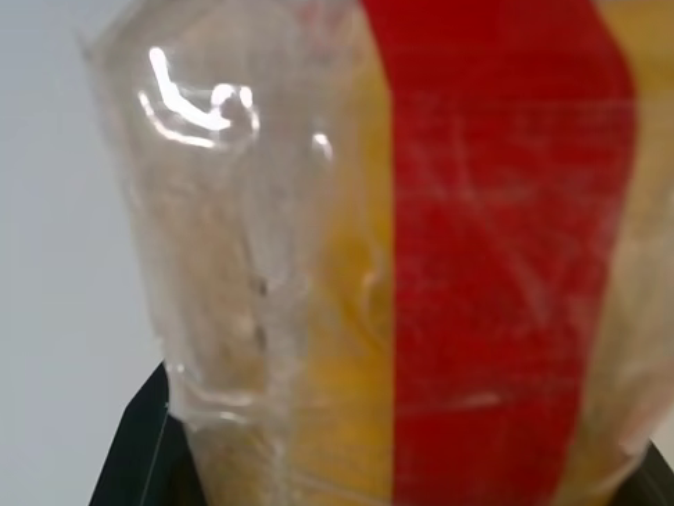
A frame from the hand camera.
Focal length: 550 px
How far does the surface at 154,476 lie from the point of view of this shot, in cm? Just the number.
6.1
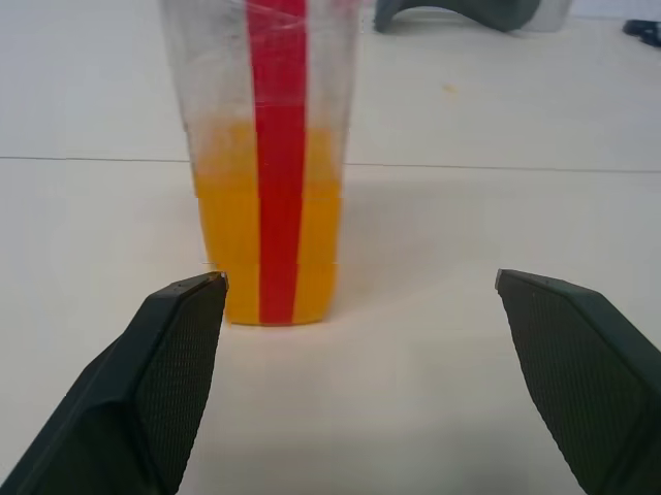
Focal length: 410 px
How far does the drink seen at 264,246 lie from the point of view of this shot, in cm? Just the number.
12.9
